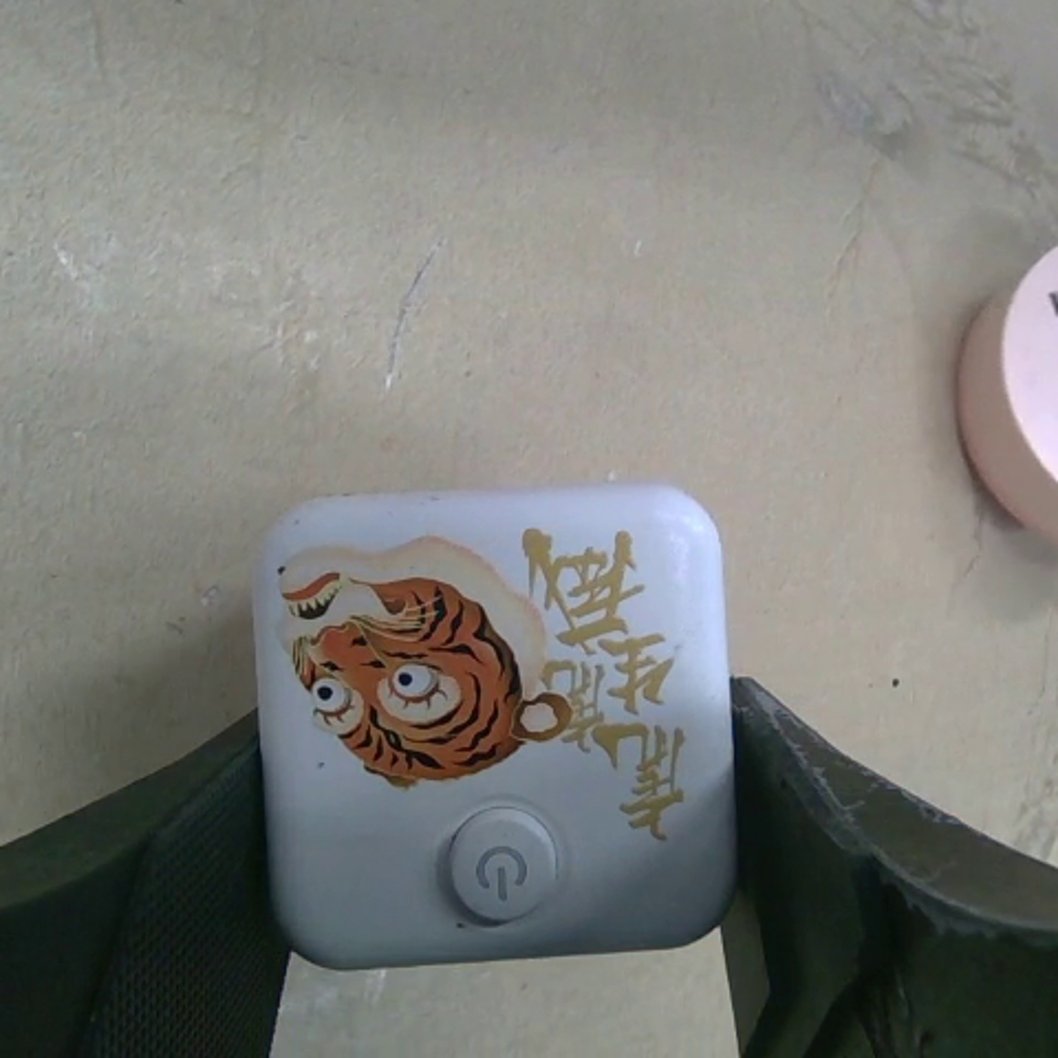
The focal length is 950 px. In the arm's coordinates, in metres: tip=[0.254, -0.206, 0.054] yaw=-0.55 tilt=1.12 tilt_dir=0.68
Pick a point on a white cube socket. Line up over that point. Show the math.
White cube socket: at (497, 721)
Spot straight below the gripper: (407, 693)
Error right in the picture: about -0.026 m, ignoring height (the point only appears right of the landing spot because of the viewpoint)
Error up in the picture: about -0.003 m
Picture right, in the arm's axes = (cos(yaw), sin(yaw)) = (cos(-0.55), sin(-0.55)) = (0.853, -0.523)
Picture up, in the arm's axes = (-sin(yaw), cos(yaw)) = (0.523, 0.853)
Move = error right * picture right + error up * picture up = -0.026 * (0.853, -0.523) + (-0.003) * (0.523, 0.853) = (-0.024, 0.011) m
Target = tip + move = (0.254, -0.206) + (-0.024, 0.011) = (0.230, -0.195) m
Distance to move = sqrt((-0.024)^2 + 0.011^2) = 0.026 m
Lined up before moving (within 0.02 m)? 0.026 >= 0.02, so no
